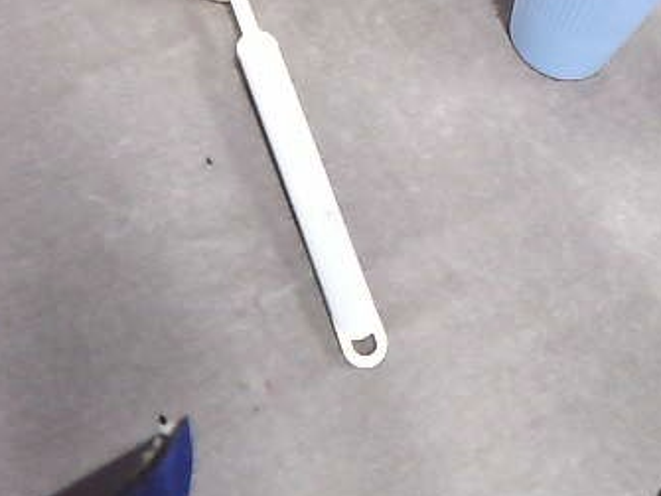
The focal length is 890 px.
Input: Looking at the wrist feed, should the fingers be moved up or down to point at the brush seen at (267, 72)?
Output: up
Input: How far left/right must the TCP travel to sit in line with the brush seen at (267, 72) (inches)?
Output: left 3.0 inches
Input: The brush seen at (267, 72): still ahead of the fingertips after they advance 7.2 inches in the direction they face? Return a boolean.
Output: true
